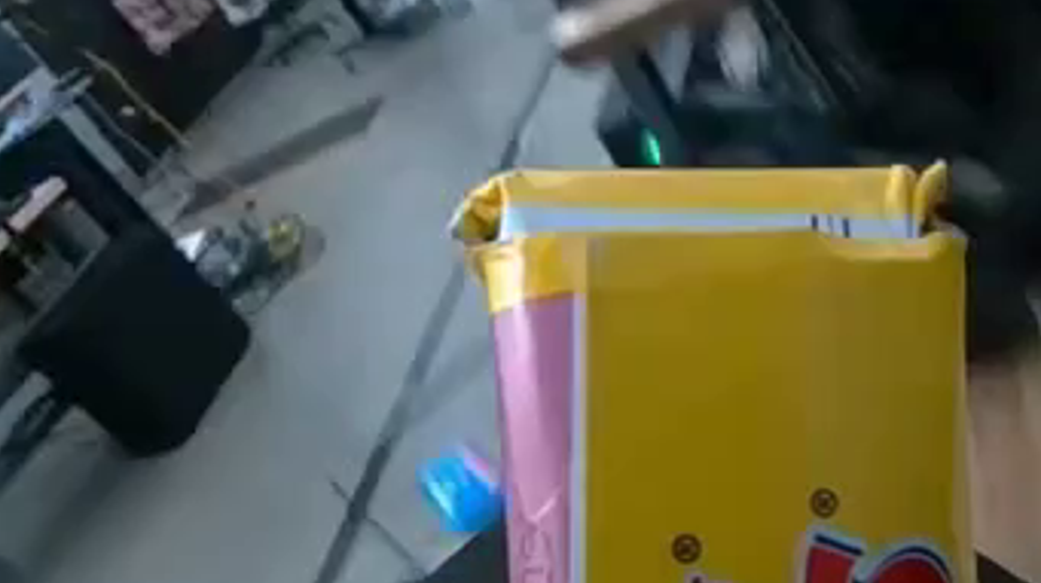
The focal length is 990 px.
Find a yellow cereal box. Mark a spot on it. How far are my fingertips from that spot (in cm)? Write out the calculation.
Where the fingertips would meet: at (708, 528), depth ~ 11.0 cm
Yellow cereal box: at (749, 566), depth ~ 6.5 cm
Ahead = object depth - fingertip depth = 6.5 - 11.0 = -4.5 cm
Right of the fingertips ~ -0.1 cm
Down from the fingertips ~ -0.5 cm
Straight-line distance = sqrt(ahead**2 + right**2 + down**2) = sqrt((-4.5)**2 + (-0.1)**2 + (-0.5)**2) = 4.5 cm
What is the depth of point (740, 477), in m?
0.07
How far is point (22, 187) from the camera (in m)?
3.56
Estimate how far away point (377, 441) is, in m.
2.61
